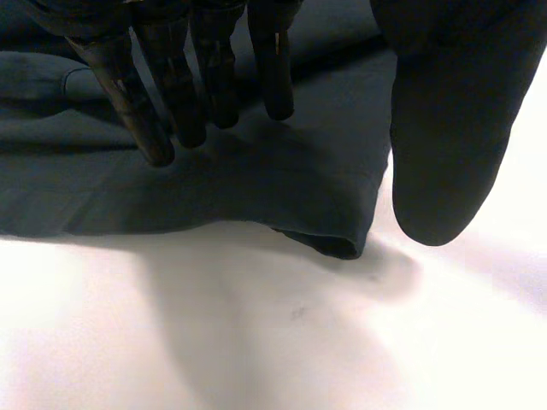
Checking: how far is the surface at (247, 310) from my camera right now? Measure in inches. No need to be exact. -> ~11 inches
